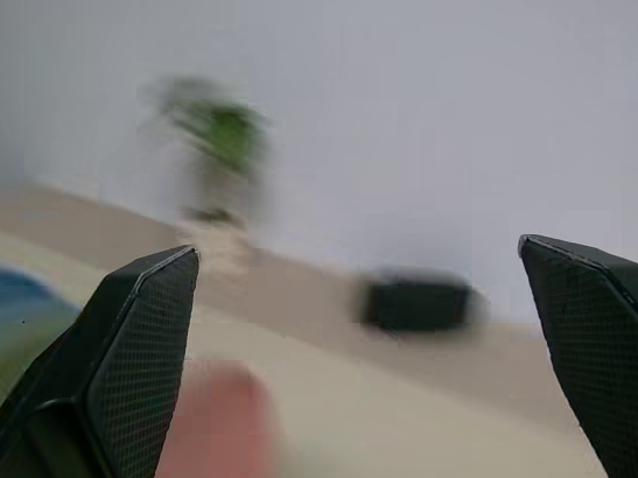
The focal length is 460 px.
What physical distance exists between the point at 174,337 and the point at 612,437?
0.076 meters

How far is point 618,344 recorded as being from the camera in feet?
0.230

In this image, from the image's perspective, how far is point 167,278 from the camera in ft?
0.278

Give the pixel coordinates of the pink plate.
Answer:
[212,434]

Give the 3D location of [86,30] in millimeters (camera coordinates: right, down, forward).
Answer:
(-414, -371, 802)

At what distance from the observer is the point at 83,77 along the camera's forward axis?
824 mm

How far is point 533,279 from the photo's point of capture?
99 mm

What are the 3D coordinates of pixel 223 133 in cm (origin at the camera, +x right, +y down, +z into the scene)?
(-15.0, -16.6, 71.7)

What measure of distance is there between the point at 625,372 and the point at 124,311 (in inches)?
2.98

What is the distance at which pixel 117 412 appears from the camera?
6.4 centimetres

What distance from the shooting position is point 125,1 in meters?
0.768

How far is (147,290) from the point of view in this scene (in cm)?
7.5

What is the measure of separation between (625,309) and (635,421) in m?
0.016

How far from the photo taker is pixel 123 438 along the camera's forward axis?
2.59 inches

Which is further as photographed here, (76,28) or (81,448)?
(76,28)

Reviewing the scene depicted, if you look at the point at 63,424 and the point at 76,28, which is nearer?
the point at 63,424
